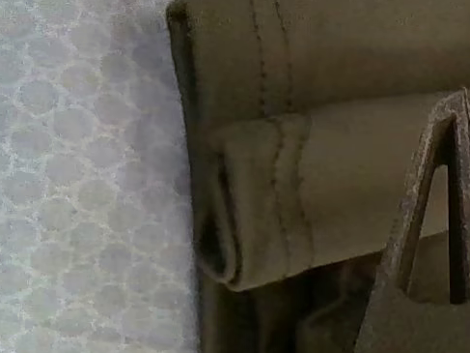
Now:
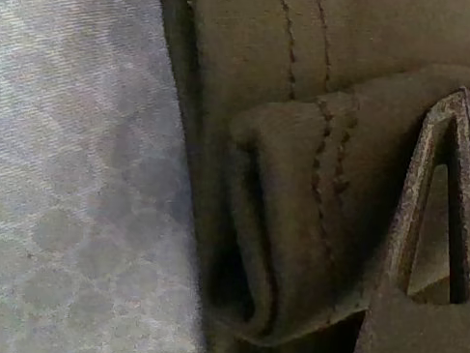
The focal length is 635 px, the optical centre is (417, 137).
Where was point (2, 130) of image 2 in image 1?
[59, 121]
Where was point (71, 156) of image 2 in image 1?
[106, 141]
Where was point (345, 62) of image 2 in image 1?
[306, 76]
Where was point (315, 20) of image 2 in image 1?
[282, 45]
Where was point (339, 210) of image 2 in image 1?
[299, 185]
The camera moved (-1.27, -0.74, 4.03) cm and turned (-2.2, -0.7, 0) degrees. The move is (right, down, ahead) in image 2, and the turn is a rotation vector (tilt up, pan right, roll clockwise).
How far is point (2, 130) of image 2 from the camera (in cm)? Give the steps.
In image 1: (59, 121)
Lens distortion: small
Without the rotation = (59, 121) rotated by (2.2, 0.7, 0) degrees = (69, 97)
Shift in x = 69 − 2 = 67 px
Pixels from centre = 69 − 417 = -348 px
Depth = (focal length × move right − pixels from centre × move ahead) ÷ shift = (635 × (-1.27) − (-348) × 4.03) ÷ 67 = (-806.45 − (-1402.44)) ÷ 67 = 595.99 ÷ 67 = 8.9 cm
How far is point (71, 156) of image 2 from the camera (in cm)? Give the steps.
In image 1: (106, 141)
Lens distortion: small
Without the rotation = (106, 141) rotated by (2.2, 0.7, 0) degrees = (115, 117)
Shift in x = 115 − 71 = 44 px
Pixels from centre = 115 − 417 = -302 px
Depth = (focal length × move right − pixels from centre × move ahead) ÷ shift = (635 × (-1.27) − (-302) × 4.03) ÷ 44 = (-806.45 − (-1217.06)) ÷ 44 = 410.61 ÷ 44 = 9.3 cm
